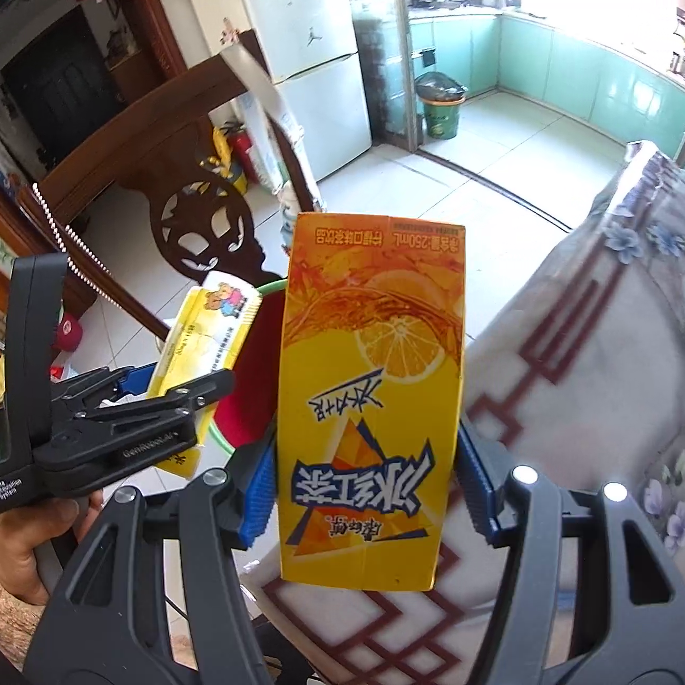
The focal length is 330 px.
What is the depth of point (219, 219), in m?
0.480
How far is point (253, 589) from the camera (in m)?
0.169
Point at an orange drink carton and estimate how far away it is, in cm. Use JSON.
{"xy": [371, 369], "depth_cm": 9.4}
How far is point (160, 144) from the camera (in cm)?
33.0
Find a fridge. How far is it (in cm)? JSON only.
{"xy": [297, 70], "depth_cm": 102.3}
